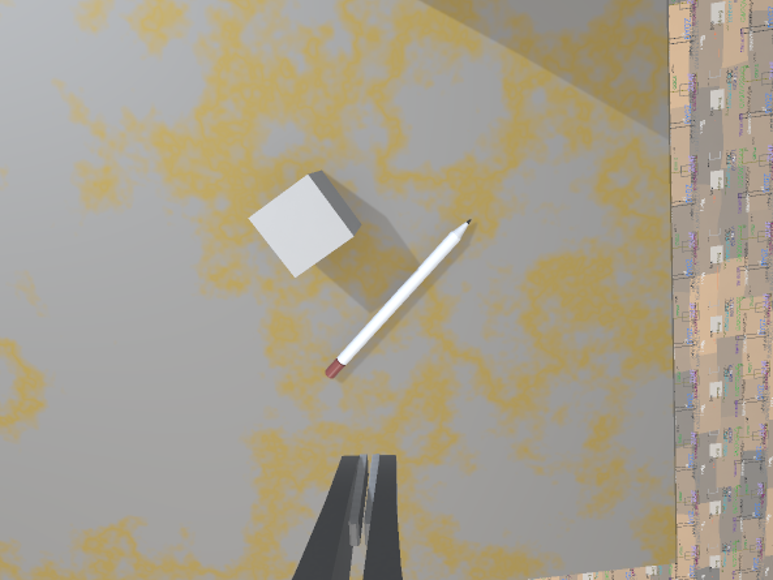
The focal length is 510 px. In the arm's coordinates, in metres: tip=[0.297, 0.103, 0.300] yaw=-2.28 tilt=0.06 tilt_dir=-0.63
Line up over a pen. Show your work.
Pen: at (396, 300)
Spot straight below the gripper: (401, 250)
Gap right in the image ≈ -0.003 m
Gap up in the image ≈ -0.029 m
Image right, in the arm's axes = (cos(yaw), sin(yaw)) = (cos(-2.28), sin(-2.28)) = (-0.651, -0.759)
Image up, in the arm's axes = (-sin(yaw), cos(yaw)) = (0.759, -0.651)
Move = gap right · image right + gap up · image up = -0.003 · (-0.651, -0.759) + (-0.029) · (0.759, -0.651) = (-0.020, 0.021) m
Goal = tip + move = (0.297, 0.103) + (-0.020, 0.021) = (0.277, 0.124) m
Length of the move = √((-0.020)² + 0.021²) = 0.029 m
Lined up already (within 0.02 m)? 0.029 ≥ 0.02, so no
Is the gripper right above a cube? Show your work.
Cube: at (306, 222)
Spot straight below the gripper: (401, 250)
Gap right in the image ≈ -0.048 m
Gap up in the image ≈ 0.024 m
Image right, in the arm's axes = (cos(yaw), sin(yaw)) = (cos(-2.28), sin(-2.28)) = (-0.651, -0.759)
Image up, in the arm's axes = (-sin(yaw), cos(yaw)) = (0.759, -0.651)
Move = gap right · image right + gap up · image up = -0.048 · (-0.651, -0.759) + 0.024 · (0.759, -0.651) = (0.049, 0.021) m
Goal = tip + move = (0.297, 0.103) + (0.049, 0.021) = (0.346, 0.124) m
Length of the move = √(0.049² + 0.021²) = 0.053 m
Lined up (within 0.02 m)? 0.053 ≥ 0.02, so no
